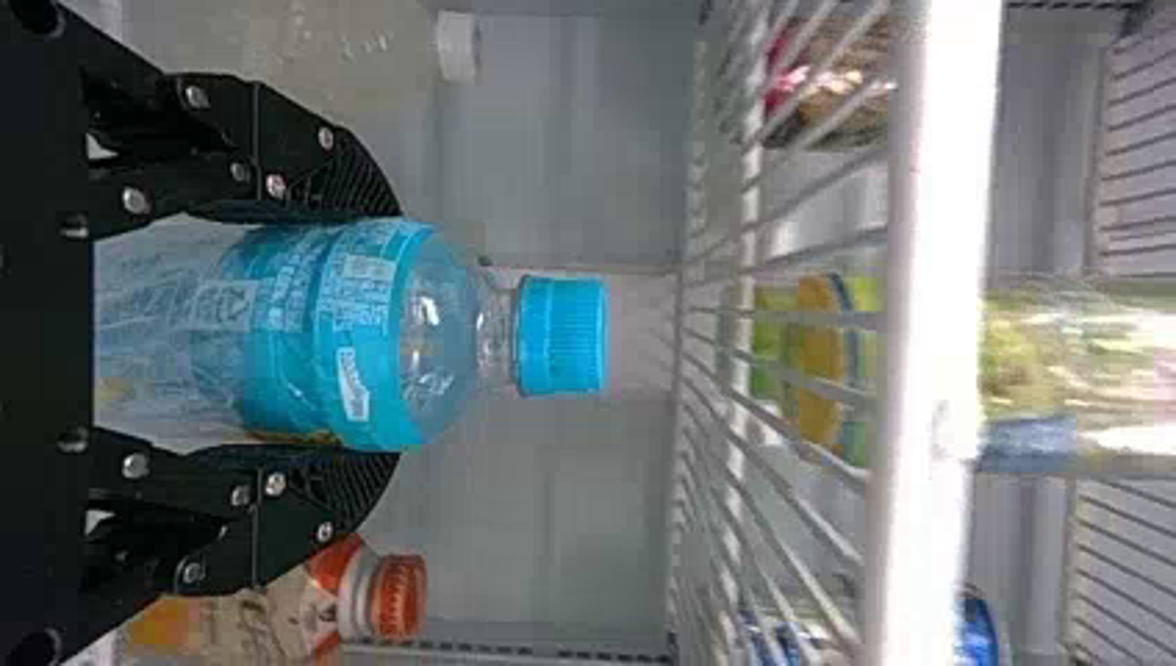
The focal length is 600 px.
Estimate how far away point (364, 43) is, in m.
0.275
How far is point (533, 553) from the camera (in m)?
0.460
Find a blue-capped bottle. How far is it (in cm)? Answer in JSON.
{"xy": [317, 334], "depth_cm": 13.7}
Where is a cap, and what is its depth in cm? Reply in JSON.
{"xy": [561, 303], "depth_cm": 15.7}
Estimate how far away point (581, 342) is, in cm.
15.5
